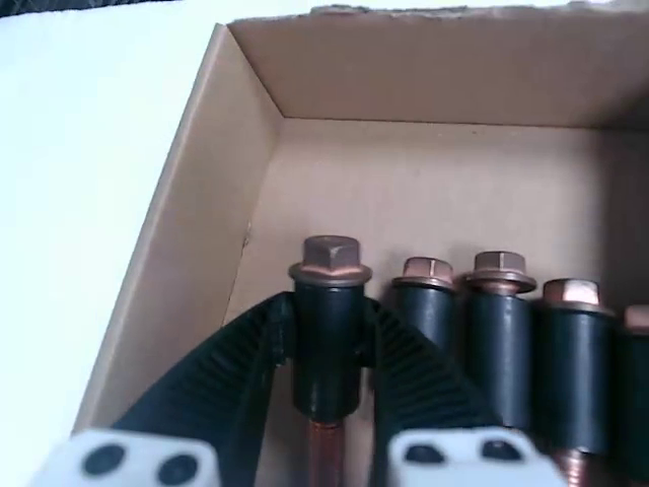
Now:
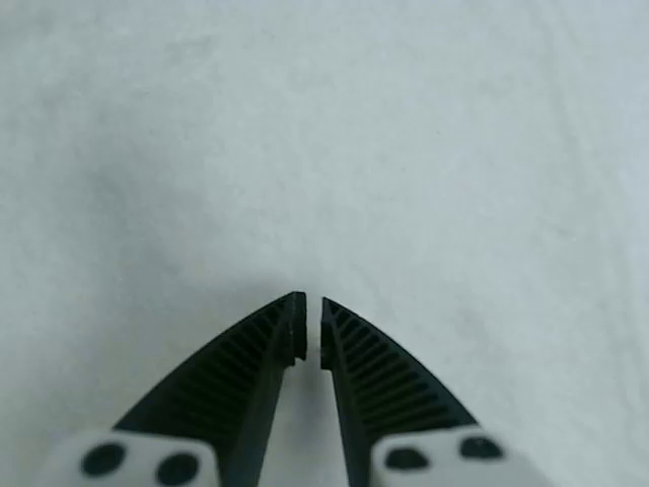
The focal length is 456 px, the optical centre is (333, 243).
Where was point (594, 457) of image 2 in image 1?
out of view
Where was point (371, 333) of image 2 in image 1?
on the gripper
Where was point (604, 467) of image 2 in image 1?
out of view
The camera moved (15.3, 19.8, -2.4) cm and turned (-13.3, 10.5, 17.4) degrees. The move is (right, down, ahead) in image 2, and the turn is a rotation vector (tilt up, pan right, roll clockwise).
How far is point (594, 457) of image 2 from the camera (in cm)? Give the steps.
In image 1: out of view, so can't triangulate
Estimated depth ≈ 16.1 cm
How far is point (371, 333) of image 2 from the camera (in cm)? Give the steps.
In image 1: it moves with the camera, so can't triangulate
Estimated depth ≈ 11.2 cm
